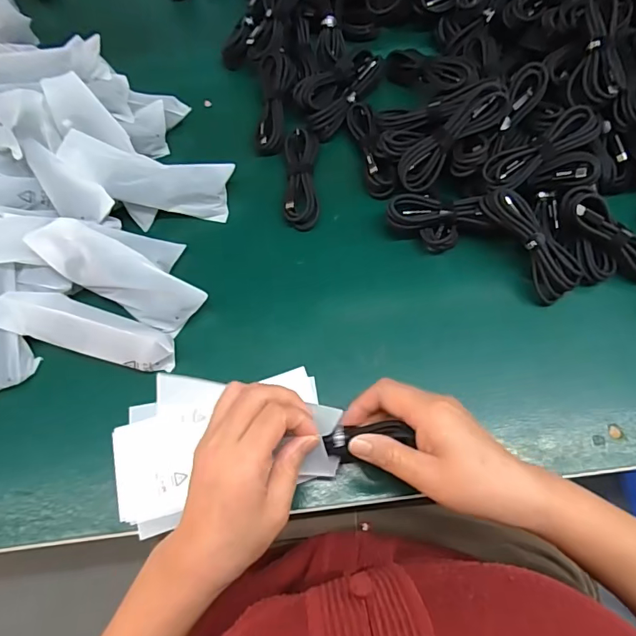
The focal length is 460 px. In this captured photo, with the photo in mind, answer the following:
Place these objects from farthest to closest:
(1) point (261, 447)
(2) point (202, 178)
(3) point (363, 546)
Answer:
(2) point (202, 178), (3) point (363, 546), (1) point (261, 447)

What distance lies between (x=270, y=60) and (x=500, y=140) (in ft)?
0.835

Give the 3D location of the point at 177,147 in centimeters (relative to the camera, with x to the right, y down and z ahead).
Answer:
(-15.5, -18.8, 50.3)

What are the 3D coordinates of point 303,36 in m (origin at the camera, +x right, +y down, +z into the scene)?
(-0.017, -0.318, 0.517)

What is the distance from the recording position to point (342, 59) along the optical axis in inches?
20.03

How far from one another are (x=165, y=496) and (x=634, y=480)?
3.210ft

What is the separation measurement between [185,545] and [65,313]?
222mm

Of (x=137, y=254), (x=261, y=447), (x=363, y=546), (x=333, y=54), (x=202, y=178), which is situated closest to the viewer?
(x=261, y=447)

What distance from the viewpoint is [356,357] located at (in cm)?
40.9

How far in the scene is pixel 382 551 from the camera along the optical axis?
35.2 cm

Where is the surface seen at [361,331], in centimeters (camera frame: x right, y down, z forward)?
(4.0, 1.2, 41.8)

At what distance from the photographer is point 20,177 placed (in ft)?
1.383

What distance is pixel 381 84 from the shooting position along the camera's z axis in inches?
20.84

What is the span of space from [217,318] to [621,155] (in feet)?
1.353

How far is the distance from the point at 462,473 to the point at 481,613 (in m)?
0.087

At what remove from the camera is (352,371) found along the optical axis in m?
0.403

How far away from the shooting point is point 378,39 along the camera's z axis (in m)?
0.564

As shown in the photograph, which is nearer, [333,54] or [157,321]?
[157,321]

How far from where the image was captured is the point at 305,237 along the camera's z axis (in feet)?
1.489

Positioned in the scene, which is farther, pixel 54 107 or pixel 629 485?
pixel 629 485

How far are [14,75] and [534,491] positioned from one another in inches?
22.27

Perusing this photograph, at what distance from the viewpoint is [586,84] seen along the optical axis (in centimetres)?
42.9

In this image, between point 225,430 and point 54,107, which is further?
point 54,107
